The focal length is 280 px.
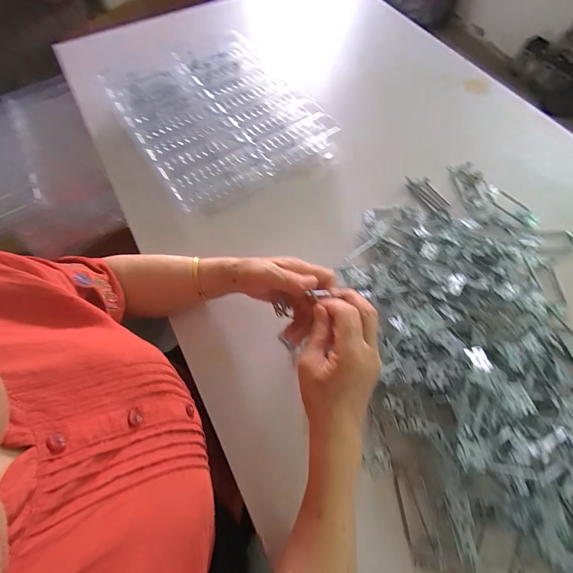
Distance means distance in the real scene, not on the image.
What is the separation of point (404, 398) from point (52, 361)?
0.383 m

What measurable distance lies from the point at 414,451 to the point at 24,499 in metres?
0.373

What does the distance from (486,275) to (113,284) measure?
1.780ft

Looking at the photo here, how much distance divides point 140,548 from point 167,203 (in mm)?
519

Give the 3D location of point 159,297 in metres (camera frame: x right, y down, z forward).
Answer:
(-0.186, 0.016, 0.410)

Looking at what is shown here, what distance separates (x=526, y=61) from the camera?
5.419 ft

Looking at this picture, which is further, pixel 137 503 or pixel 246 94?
pixel 246 94

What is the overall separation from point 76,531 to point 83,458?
43 mm

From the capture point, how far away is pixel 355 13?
93.2 cm

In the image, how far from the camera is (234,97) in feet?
2.017

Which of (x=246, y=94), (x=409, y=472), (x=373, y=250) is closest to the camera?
(x=409, y=472)

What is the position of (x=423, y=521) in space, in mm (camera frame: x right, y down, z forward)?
(161, 276, 330)

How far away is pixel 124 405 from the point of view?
0.811ft

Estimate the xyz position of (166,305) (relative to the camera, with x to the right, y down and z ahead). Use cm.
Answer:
(-17.9, 2.8, 41.6)

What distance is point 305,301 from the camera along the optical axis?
1.196 ft

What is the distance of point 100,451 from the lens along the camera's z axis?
212 mm

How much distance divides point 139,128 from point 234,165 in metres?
0.222

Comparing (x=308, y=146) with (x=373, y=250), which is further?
(x=308, y=146)

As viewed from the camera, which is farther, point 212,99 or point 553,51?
point 553,51

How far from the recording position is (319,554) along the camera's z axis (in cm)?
24.8

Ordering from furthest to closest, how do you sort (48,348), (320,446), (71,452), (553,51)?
(553,51)
(320,446)
(48,348)
(71,452)

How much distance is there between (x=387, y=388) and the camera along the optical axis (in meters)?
0.378

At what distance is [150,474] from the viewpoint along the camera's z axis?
22.7 centimetres
